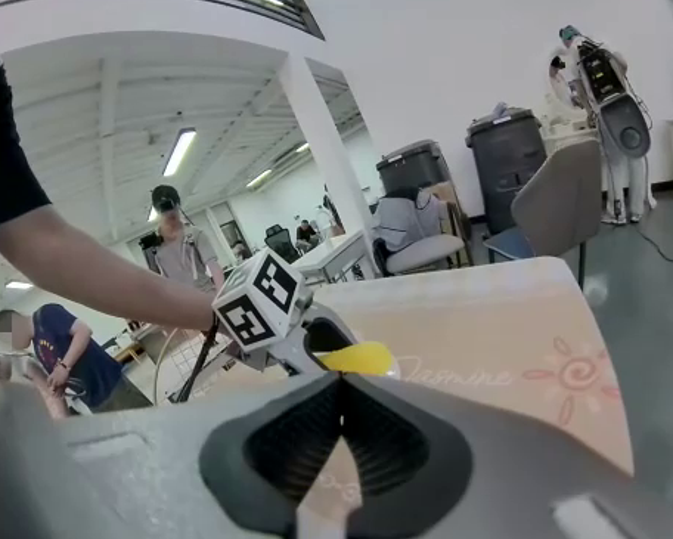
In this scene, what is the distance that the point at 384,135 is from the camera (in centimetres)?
236.6

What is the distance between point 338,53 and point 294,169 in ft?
9.878

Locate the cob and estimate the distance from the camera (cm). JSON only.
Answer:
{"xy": [356, 359], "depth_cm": 26.8}

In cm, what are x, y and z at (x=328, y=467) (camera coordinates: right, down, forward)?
(-1.0, 22.1, 20.3)

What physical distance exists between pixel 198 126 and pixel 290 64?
1.639 m

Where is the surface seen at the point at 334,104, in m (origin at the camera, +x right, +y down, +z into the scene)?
(-0.058, -3.079, 3.570)

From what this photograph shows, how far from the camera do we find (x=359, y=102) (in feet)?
7.569

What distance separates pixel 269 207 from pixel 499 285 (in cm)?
523.1

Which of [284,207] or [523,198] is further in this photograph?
[284,207]

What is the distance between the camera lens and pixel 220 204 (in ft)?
14.917

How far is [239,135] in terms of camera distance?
298.9 centimetres

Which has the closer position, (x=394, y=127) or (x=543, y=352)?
(x=543, y=352)

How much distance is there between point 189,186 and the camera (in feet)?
13.597

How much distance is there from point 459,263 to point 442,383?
1320 millimetres

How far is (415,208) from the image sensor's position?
1349 millimetres

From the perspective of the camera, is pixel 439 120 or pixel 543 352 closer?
pixel 543 352

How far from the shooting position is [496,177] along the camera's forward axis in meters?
1.418

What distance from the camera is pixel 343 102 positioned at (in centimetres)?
364.2
